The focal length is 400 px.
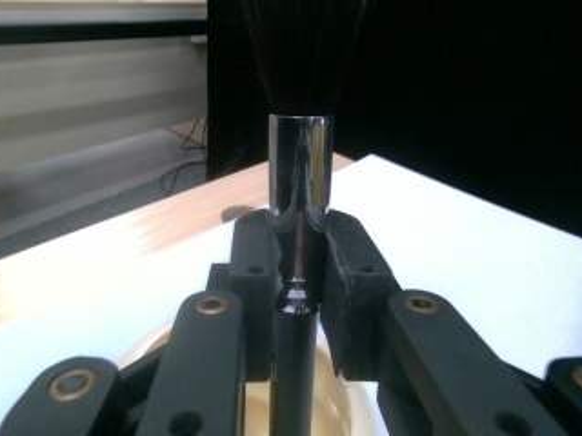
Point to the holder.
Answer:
(253, 400)

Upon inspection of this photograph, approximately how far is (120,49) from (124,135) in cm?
31.2

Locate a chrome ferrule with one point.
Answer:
(299,178)

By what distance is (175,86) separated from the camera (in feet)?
5.178

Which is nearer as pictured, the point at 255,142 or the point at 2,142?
the point at 2,142

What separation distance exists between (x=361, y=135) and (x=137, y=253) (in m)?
0.990

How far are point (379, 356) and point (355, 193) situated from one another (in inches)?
16.32

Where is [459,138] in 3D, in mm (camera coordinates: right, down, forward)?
(419, -199, 1027)

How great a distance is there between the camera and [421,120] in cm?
108.2

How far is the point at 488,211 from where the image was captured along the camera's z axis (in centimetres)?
49.4

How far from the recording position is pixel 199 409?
0.047 meters

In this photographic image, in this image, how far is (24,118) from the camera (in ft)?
3.779

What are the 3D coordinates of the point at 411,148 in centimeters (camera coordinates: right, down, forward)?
(33.4, -19.6, 113.1)

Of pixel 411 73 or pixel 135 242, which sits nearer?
pixel 135 242

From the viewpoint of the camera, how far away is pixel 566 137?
870 millimetres

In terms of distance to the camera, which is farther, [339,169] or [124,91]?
[124,91]

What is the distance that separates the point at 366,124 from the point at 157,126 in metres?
0.872

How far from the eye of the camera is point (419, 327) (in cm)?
6.6

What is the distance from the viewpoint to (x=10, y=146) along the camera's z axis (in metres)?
1.149
